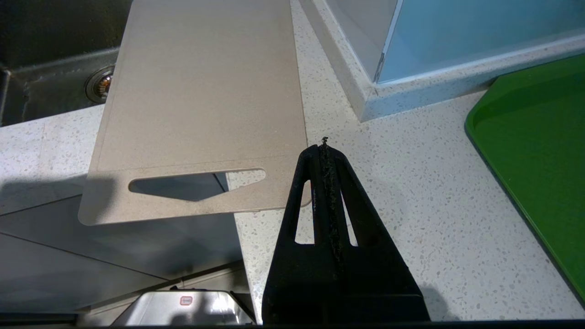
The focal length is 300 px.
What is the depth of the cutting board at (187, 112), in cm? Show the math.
True size ≈ 24.9 cm
Edges: (104, 112), (302, 112)
Apparent size = 302 - 104 = 198 px
Distance = focal length × true size / apparent size = 300 × 24.9 / 198 = 37.7 cm
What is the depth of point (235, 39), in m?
0.416
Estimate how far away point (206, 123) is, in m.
0.355
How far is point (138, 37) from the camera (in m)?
0.427
